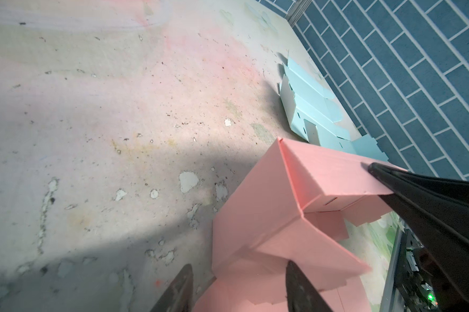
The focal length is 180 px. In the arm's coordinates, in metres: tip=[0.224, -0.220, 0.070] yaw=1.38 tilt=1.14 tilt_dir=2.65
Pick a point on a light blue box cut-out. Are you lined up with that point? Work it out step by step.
Light blue box cut-out: at (313, 113)
Where the gripper would land, going straight down: (191, 279)
Offset right in the image ≈ 0.247 m
Offset up in the image ≈ 0.319 m
Image right, in the arm's axes = (cos(yaw), sin(yaw)) = (cos(1.38), sin(1.38)) = (0.190, 0.982)
Image up, in the arm's axes = (-sin(yaw), cos(yaw)) = (-0.982, 0.190)
Move = offset right × image right + offset up × image up = 0.247 × (0.190, 0.982) + 0.319 × (-0.982, 0.190) = (-0.266, 0.303) m
Goal = tip + move = (0.224, -0.220) + (-0.266, 0.303) = (-0.042, 0.083) m
Distance to move = √((-0.266)² + 0.303²) = 0.403 m
Lined up (within 0.02 m)? 0.403 ≥ 0.02, so no
